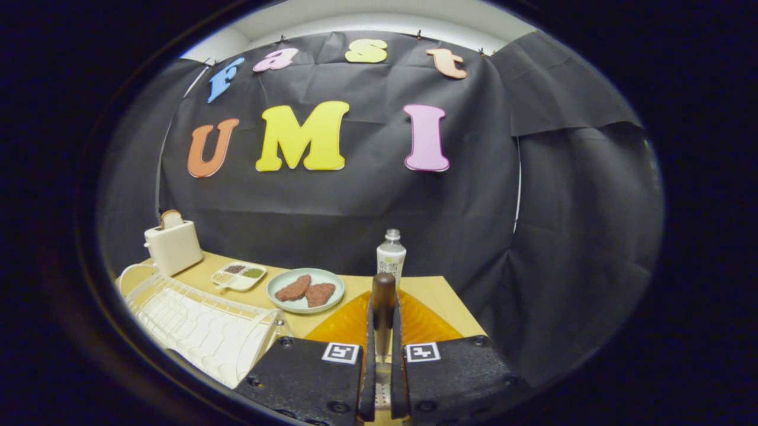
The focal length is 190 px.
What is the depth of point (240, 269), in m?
0.468
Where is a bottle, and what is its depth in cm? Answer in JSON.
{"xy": [391, 255], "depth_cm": 36.3}
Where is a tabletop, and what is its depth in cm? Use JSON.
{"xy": [441, 293], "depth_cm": 49.2}
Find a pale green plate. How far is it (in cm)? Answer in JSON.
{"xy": [279, 283], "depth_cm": 44.2}
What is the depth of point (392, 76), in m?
0.566
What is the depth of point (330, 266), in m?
0.660
